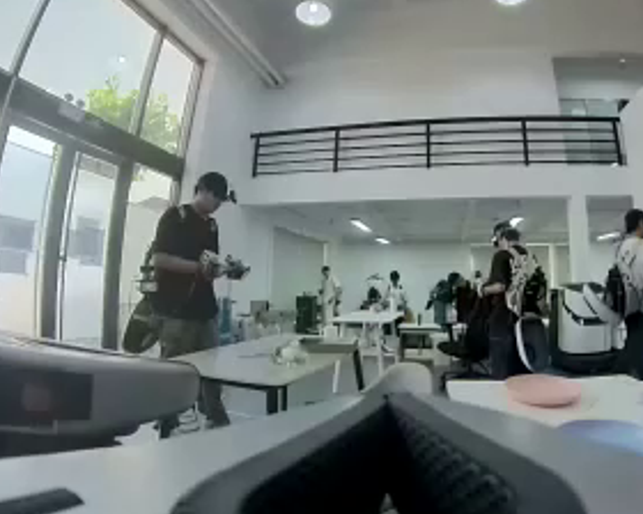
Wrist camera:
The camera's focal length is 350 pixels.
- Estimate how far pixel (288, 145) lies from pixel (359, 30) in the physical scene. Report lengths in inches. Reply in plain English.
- distance from pixel (359, 30) to pixel (288, 145) is roughly 94.0 in
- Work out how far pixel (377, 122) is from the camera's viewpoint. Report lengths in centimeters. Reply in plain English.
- In camera coordinates, pixel (377, 122) has a depth of 508.9 cm.
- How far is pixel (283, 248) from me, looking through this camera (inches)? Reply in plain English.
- Seen from the camera, pixel (283, 248) lies at a depth of 279.3 in.
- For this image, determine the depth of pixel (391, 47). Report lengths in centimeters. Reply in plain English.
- Pixel (391, 47) is at a depth of 507.9 cm.
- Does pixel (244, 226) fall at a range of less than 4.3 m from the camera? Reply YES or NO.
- NO
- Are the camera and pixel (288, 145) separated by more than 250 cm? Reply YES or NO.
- YES
